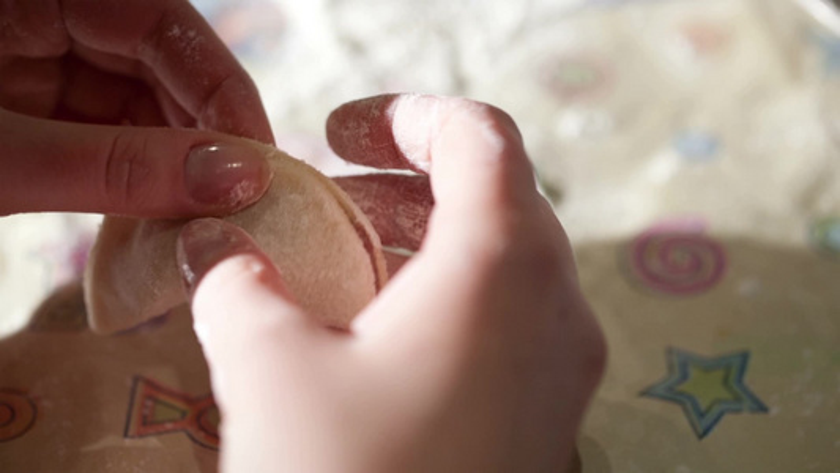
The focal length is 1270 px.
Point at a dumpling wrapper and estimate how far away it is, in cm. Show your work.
Position in the image: (281, 229)
Opposite edges: (85, 276), (375, 232)
Apparent size = √((375 - 85)² + (276 - 232)²) = 293 px
Actual size ≈ 5.2 cm
Depth = focal length × actual size / apparent size = 1270 × 5.2 / 293 = 22.5 cm
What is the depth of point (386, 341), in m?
0.19
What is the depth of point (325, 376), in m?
0.19
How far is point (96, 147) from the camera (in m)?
0.21
